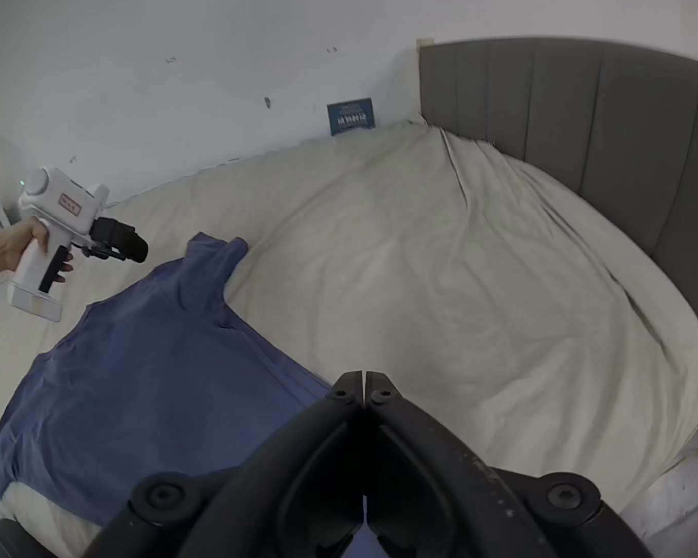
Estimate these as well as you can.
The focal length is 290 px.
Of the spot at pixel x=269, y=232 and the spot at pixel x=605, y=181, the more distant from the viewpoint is the spot at pixel x=269, y=232.
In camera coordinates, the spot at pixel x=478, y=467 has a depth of 54 mm.
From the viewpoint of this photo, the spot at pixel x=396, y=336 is 289 mm away.
